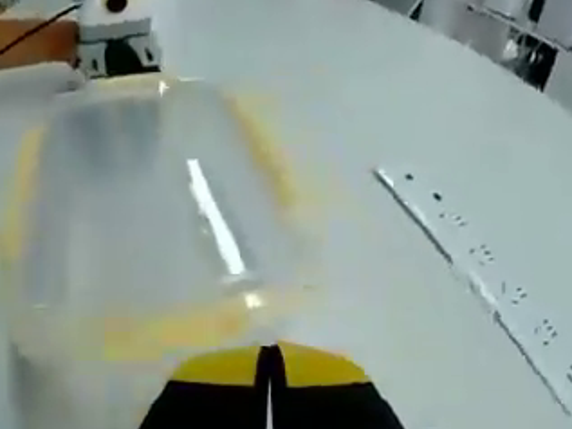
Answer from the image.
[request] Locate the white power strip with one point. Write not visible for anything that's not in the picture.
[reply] (493, 291)
